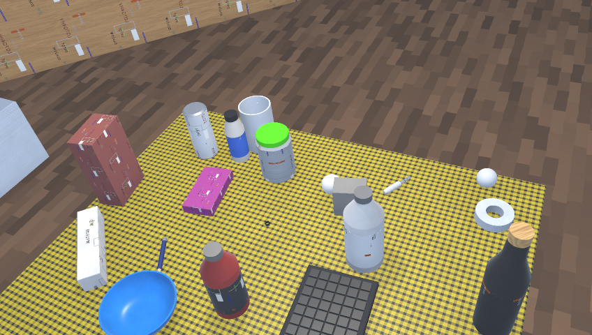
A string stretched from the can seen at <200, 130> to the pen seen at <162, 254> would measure 29.5 centimeters.
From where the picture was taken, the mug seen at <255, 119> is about 108.0 centimeters away.
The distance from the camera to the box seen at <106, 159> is 99.4 centimeters.
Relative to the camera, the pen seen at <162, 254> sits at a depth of 94.7 centimeters.
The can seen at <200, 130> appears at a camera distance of 109.1 centimeters.
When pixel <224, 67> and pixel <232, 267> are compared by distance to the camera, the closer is pixel <232, 267>.
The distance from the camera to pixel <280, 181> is 105.7 centimeters.
